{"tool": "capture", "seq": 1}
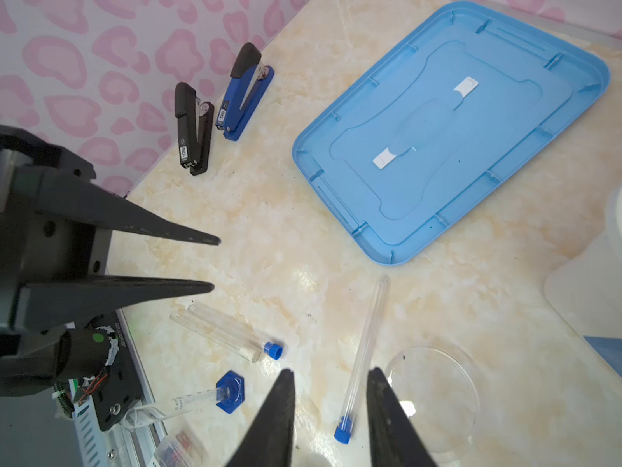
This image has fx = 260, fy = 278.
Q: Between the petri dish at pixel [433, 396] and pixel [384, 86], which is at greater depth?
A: Pixel [384, 86]
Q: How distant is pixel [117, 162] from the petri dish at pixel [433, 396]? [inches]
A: 27.1 inches
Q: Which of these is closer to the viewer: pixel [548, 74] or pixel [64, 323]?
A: Pixel [64, 323]
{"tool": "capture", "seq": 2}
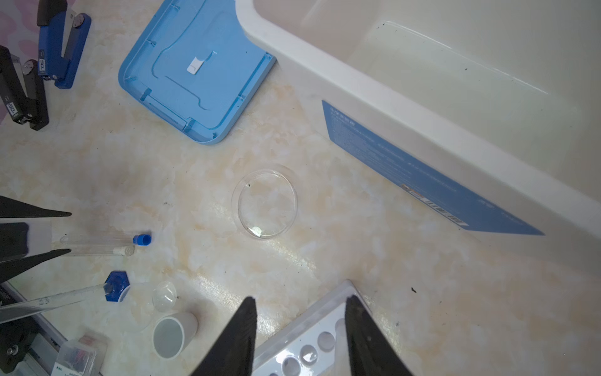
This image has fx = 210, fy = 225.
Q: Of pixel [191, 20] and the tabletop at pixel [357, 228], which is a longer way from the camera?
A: Pixel [191, 20]
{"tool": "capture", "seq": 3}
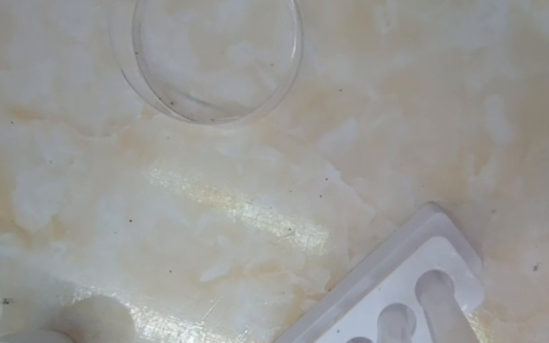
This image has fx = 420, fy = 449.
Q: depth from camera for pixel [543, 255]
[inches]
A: 8.0 inches
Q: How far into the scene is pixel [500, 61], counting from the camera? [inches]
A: 8.3 inches
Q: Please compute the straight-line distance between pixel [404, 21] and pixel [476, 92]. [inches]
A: 2.1 inches
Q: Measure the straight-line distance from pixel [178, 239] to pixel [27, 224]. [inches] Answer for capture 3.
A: 3.1 inches
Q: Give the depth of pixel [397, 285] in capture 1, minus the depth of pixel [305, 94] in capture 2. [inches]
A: 4.1 inches
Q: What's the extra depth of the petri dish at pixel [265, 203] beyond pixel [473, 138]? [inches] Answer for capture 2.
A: 7.7 inches
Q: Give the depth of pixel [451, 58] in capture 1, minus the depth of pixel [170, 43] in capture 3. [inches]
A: 4.1 inches
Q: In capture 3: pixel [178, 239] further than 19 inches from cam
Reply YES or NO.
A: NO
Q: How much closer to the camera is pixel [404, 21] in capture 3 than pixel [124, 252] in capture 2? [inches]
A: 3.6 inches
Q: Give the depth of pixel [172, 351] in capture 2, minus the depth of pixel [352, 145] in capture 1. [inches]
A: -4.8 inches
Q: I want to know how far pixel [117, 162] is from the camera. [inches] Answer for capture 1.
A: 22.9 inches
